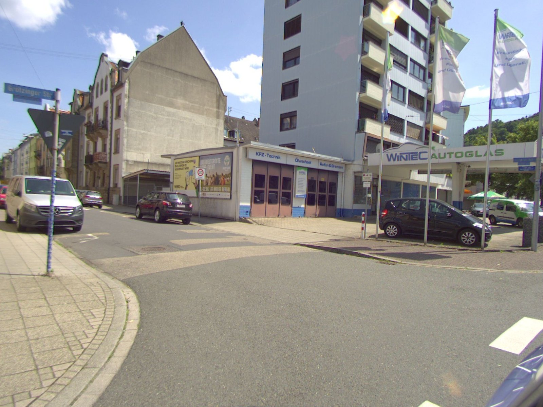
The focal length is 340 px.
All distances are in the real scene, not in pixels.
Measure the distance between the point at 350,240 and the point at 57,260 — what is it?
9122mm

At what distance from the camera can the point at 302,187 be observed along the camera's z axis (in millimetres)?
21632

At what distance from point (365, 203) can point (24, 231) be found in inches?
838

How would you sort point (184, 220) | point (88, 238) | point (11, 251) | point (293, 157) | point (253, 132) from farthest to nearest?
point (253, 132), point (293, 157), point (184, 220), point (88, 238), point (11, 251)

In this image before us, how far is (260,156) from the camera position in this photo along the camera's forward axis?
62.0ft

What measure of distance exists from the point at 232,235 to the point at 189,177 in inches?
428

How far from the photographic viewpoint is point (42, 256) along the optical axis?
22.6 ft

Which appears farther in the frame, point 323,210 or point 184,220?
point 323,210

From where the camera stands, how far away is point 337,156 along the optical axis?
2301 centimetres

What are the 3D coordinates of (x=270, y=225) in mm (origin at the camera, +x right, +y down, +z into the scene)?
(-34, 1053, 17106)

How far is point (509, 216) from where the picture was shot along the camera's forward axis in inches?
934

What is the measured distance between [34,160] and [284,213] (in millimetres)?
80313

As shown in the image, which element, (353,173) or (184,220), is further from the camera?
(353,173)

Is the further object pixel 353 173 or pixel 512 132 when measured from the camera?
pixel 512 132

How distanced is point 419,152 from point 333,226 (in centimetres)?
800

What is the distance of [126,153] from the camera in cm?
3298

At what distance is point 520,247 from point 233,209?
1284cm

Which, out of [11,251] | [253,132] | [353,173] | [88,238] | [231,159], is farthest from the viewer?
[253,132]

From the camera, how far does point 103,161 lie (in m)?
35.8

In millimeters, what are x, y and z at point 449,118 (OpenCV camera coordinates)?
(20293, -9331, 39413)

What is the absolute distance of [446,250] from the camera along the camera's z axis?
1076cm

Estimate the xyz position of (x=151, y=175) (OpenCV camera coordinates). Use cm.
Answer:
(-1169, -259, 3238)

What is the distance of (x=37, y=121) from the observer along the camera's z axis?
528 centimetres
